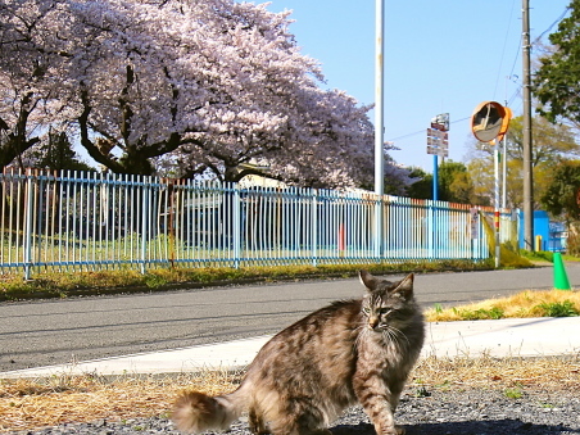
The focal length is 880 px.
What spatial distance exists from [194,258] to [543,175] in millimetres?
43998

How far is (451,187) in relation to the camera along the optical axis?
238ft

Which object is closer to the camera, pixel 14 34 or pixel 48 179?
pixel 48 179

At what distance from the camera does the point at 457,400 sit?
5194 mm

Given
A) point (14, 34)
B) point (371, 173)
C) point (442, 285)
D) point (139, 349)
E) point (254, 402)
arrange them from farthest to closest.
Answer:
1. point (371, 173)
2. point (14, 34)
3. point (442, 285)
4. point (139, 349)
5. point (254, 402)

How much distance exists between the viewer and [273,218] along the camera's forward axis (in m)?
20.0

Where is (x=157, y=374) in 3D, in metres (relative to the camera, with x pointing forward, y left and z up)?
(6.27, 0.95, -1.11)

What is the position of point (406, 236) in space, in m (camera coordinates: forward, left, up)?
(24.35, -3.19, -0.53)

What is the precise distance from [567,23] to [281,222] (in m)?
32.1

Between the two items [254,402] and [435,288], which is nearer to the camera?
[254,402]

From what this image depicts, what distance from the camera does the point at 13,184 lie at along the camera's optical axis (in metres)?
14.4

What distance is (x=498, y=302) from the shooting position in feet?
35.6

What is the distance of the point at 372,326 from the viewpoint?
4212 millimetres

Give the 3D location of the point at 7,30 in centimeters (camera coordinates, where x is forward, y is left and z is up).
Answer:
(2909, 948, 627)

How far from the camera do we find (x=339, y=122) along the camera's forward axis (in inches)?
1472

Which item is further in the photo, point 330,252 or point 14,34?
point 14,34

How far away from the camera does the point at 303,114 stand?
3646cm

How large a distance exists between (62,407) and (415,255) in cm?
2040

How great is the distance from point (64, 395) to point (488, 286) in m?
12.9

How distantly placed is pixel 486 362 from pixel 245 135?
88.6 feet

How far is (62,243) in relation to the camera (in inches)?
594

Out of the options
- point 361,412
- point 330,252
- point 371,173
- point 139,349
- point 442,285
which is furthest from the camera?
point 371,173

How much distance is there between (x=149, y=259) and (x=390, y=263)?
845 cm
